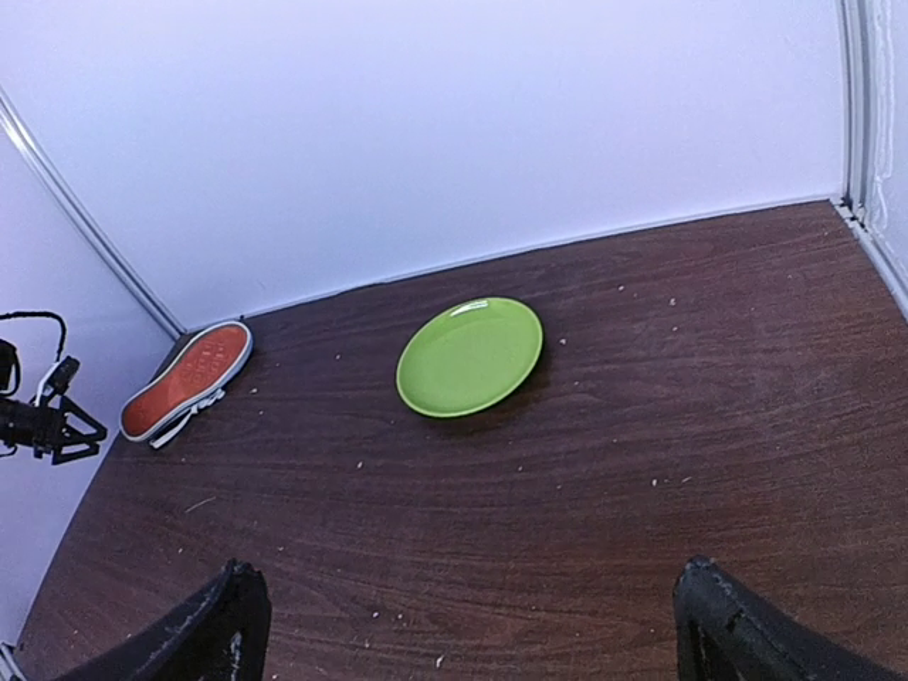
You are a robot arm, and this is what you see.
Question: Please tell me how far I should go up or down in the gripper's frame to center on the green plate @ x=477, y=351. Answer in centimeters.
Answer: Down 11.7 cm.

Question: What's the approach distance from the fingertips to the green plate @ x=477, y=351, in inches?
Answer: 14.6 in.

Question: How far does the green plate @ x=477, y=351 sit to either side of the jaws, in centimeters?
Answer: Right 1.3 cm.

